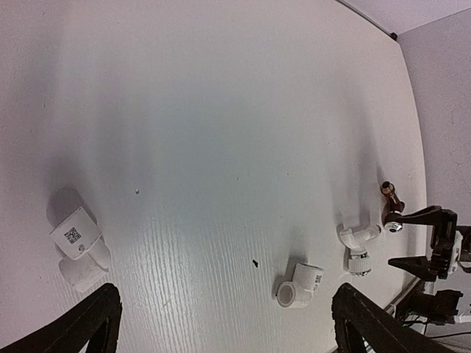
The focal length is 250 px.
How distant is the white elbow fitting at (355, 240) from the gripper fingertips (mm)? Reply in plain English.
The Euclidean distance from the gripper fingertips to the white elbow fitting at (355, 240) is 335 millimetres.

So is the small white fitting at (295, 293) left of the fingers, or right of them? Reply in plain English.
In this image, the small white fitting at (295, 293) sits on the gripper's right.

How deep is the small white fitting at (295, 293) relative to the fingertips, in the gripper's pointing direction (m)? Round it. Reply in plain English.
The remaining forward travel before the fingers are even with the small white fitting at (295, 293) is 0.12 metres.

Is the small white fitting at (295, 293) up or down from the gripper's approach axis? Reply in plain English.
To aim directly at the small white fitting at (295, 293), the end effector must shift, in its own frame, down.

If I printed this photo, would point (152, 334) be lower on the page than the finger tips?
Yes.

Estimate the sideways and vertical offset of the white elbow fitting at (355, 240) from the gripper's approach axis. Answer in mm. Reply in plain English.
To line the gripper up with the white elbow fitting at (355, 240) in its own frame, it should move 200 millimetres right and 164 millimetres down.

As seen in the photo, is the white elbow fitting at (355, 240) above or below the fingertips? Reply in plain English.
The white elbow fitting at (355, 240) appears above the fingertips in the photo.

